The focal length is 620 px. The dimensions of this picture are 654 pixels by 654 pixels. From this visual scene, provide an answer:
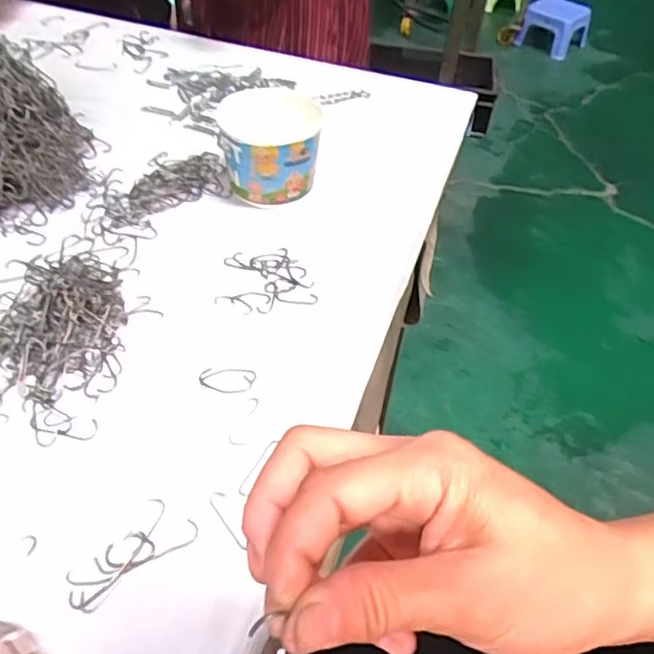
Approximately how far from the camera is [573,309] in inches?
62.31

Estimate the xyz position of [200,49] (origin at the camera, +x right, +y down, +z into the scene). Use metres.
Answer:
(-0.163, -0.357, 0.793)

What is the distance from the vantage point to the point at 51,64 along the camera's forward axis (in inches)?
29.10

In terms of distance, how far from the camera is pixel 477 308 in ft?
5.161

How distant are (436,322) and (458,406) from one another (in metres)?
0.244

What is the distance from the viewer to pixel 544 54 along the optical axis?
259.3cm

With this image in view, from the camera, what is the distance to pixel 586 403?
1.380m

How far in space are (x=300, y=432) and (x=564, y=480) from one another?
3.829 ft

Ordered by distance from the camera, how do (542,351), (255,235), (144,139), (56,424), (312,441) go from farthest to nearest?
(542,351) → (144,139) → (255,235) → (56,424) → (312,441)

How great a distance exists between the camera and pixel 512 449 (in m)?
1.290

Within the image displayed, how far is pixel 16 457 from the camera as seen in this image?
388 millimetres

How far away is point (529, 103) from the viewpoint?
2326 millimetres

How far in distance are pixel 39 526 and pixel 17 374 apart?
0.117m

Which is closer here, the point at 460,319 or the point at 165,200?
the point at 165,200

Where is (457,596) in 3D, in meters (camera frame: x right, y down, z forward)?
(0.037, 0.076, 0.174)

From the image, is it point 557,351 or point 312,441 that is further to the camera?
point 557,351

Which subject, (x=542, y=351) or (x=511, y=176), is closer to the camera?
(x=542, y=351)

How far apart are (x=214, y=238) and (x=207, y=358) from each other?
0.139 metres

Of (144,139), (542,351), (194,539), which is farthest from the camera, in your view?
(542,351)

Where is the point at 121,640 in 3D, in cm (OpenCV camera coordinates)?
(-10.7, 16.2, 31.9)

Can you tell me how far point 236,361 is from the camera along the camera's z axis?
0.446 metres

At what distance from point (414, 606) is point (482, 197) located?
72.44 inches

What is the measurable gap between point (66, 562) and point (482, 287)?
1422mm
